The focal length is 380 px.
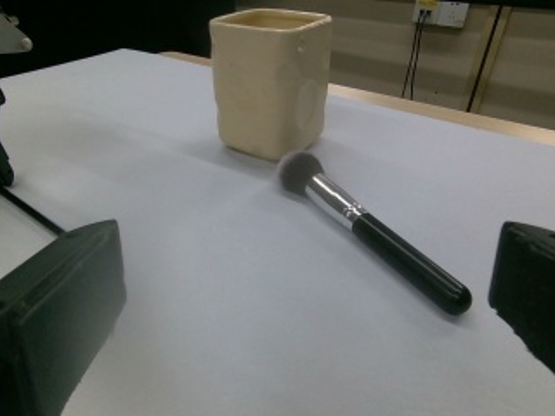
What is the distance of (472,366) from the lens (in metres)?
0.175

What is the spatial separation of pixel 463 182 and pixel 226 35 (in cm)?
22.0

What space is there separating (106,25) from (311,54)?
0.910 metres

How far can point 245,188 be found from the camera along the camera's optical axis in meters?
0.298

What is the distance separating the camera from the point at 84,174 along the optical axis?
0.314 metres

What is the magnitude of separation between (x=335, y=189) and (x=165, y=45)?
43.02 inches

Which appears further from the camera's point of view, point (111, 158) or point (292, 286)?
point (111, 158)

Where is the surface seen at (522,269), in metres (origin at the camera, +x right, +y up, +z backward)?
(0.053, -0.013, -0.081)

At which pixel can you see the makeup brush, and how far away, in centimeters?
[373,234], 23.1 centimeters

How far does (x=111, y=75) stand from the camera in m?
0.539

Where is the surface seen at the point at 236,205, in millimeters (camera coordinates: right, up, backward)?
(-30, 2, -279)

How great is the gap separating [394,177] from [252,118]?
0.415 feet

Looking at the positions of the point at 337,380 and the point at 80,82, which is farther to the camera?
the point at 80,82

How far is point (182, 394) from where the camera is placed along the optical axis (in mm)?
163

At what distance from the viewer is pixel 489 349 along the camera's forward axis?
0.598ft

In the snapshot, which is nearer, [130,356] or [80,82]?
[130,356]

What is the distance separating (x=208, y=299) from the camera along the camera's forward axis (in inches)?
8.13

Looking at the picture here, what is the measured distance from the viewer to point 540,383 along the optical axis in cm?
16.8

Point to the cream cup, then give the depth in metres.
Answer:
(269, 78), 0.282 metres
